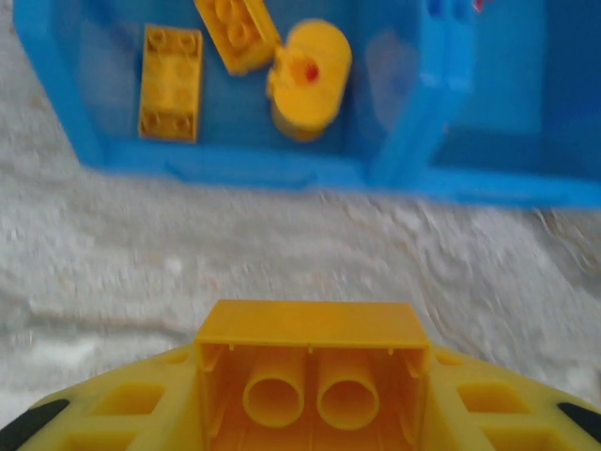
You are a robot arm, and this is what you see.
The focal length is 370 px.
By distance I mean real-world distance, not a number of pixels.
Next, the distance between the spot at (179, 422) and the spot at (206, 329). Reply in plain English. Answer: The distance of the spot at (179, 422) from the spot at (206, 329) is about 1.9 centimeters.
how far away is the spot at (439, 190) from the camera in this shot
Reply in plain English. Answer: From the viewpoint of this photo, the spot at (439, 190) is 20.2 centimeters away.
Would you say the spot at (179, 422) sits under 15 centimeters away from the camera? (yes/no) Answer: yes
Could you estimate how far the spot at (265, 149) is from the camera? Reply in plain English. Answer: The spot at (265, 149) appears at a camera distance of 23.9 centimeters.
